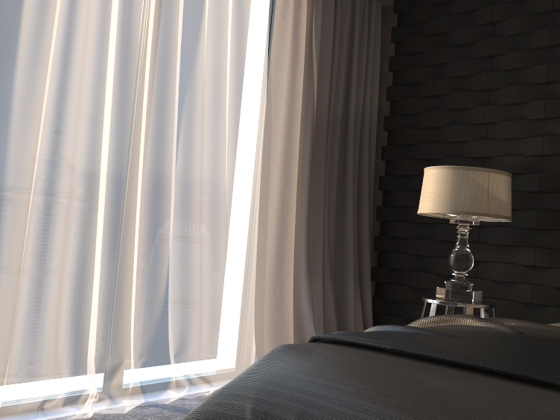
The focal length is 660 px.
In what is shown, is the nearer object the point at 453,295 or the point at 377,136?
the point at 453,295

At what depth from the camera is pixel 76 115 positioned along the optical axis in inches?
113

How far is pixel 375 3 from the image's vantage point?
4.35m

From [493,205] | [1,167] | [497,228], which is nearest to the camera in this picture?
[1,167]

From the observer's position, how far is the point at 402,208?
413 centimetres

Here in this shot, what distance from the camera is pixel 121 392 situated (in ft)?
10.0

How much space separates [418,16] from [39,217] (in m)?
2.58

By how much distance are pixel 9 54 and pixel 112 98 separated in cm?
48

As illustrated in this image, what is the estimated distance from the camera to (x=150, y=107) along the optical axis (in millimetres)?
3219

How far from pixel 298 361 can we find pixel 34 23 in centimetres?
188

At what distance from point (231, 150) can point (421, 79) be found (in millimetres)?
1348

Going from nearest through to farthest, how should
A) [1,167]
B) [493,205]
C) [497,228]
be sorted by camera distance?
[1,167], [493,205], [497,228]

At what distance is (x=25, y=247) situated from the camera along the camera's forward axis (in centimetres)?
283

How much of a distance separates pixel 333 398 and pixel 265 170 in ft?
7.86

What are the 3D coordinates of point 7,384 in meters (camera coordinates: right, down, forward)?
(-1.06, 0.69, 2.80)

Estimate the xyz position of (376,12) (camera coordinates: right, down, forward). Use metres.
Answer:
(0.65, -1.35, 4.41)

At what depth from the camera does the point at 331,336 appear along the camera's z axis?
68.5 inches

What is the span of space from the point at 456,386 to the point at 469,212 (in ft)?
5.73

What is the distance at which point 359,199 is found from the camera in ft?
14.0

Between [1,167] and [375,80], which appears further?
[375,80]

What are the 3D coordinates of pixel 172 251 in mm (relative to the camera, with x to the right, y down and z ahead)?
(-501, 196, 3231)

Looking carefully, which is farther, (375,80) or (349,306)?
(375,80)

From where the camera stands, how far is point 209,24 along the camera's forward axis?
343 centimetres
